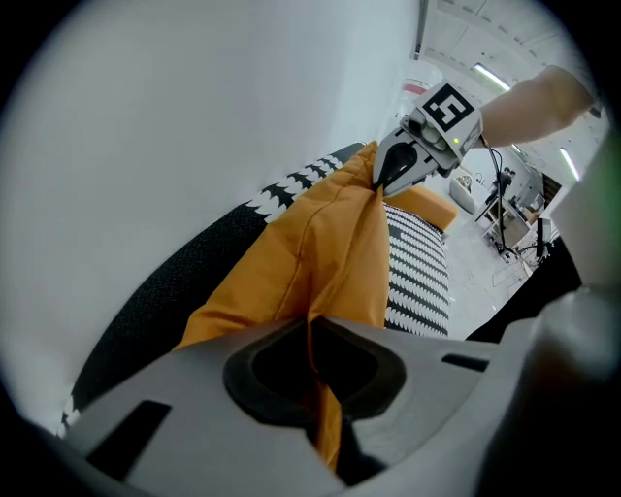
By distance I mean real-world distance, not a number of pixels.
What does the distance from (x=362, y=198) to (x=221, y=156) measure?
179 mm

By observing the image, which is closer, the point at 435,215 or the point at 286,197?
the point at 286,197

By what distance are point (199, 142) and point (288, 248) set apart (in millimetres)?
144

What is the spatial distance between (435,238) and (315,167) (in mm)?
811

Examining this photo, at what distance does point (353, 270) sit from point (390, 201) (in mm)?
882

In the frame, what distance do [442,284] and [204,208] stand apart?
32.35 inches

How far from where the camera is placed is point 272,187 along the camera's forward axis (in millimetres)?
229

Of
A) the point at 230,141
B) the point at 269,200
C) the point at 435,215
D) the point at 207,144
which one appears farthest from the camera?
the point at 435,215

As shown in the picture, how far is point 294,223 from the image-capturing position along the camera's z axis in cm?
13.8

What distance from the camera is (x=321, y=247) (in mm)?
126

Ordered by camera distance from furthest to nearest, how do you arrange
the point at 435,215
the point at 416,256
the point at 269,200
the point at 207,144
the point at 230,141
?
the point at 435,215 > the point at 416,256 > the point at 269,200 > the point at 230,141 > the point at 207,144

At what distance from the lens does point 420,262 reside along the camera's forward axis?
548mm

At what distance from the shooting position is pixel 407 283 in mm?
479

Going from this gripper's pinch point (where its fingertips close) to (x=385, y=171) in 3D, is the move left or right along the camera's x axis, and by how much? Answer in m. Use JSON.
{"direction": "right", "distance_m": 0.120}

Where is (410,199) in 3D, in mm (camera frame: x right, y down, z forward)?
(606, -279, 744)

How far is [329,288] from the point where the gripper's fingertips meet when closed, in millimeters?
22

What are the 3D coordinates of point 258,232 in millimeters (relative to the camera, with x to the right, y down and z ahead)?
(-66, -18, 186)

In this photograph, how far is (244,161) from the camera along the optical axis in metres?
0.176

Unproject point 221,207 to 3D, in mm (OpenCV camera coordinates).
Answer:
(-118, -54, 179)

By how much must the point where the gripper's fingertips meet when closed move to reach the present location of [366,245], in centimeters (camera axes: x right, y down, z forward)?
(5.3, -5.5, 3.8)

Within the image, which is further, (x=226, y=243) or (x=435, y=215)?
(x=435, y=215)

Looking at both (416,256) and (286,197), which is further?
(416,256)

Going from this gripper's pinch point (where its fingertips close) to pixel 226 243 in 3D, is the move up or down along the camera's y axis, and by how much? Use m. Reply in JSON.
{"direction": "up", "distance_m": 0.057}

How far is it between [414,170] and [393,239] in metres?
0.512

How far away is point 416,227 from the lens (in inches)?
27.62

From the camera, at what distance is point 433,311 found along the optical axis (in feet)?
1.371

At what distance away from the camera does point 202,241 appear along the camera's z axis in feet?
0.499
